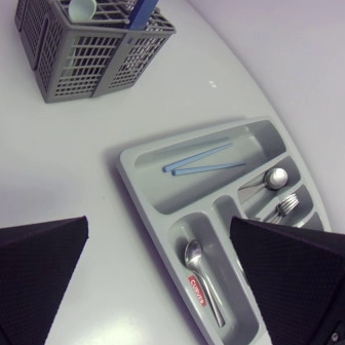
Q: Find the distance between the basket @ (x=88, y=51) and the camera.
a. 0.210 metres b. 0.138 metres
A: a
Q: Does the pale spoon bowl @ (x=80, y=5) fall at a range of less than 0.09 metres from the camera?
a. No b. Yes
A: a
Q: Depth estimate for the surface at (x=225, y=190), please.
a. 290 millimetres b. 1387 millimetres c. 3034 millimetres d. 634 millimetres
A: a
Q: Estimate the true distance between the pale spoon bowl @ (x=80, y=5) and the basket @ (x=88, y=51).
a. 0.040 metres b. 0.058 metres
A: b
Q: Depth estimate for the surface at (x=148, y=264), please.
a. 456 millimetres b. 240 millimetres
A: b
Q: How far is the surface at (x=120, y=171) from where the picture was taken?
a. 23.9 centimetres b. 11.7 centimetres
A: a
